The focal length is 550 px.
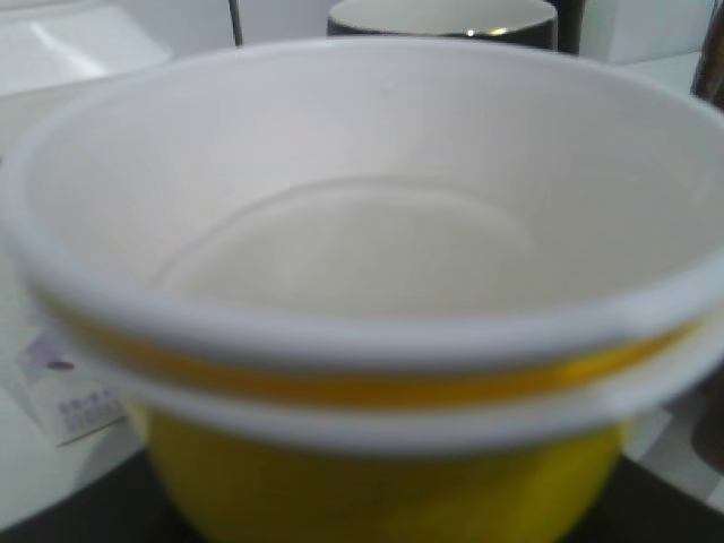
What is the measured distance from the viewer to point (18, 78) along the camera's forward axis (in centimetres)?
10.8

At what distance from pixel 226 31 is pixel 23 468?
0.780ft

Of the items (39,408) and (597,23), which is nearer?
(39,408)

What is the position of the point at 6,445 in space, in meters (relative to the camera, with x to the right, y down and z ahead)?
(-0.096, 0.052, 0.151)

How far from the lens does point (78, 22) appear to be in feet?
0.38

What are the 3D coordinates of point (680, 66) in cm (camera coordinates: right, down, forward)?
(24.5, -14.4, 43.3)

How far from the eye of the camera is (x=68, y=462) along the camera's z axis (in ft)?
0.48

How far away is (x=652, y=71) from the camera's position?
42.3 cm

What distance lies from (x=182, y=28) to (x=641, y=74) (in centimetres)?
32.7

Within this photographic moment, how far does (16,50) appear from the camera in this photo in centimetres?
10.9

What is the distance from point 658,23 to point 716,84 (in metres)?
0.26

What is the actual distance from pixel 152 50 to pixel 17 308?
6.6 cm

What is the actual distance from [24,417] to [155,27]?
20.9 centimetres

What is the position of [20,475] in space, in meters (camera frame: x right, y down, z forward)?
(-0.087, 0.057, 0.142)

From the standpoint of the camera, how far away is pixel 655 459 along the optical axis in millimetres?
141

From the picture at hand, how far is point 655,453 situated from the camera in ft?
0.47

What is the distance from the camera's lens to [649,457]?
141mm

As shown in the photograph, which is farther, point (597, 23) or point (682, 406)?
point (597, 23)

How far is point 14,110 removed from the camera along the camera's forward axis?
0.11m
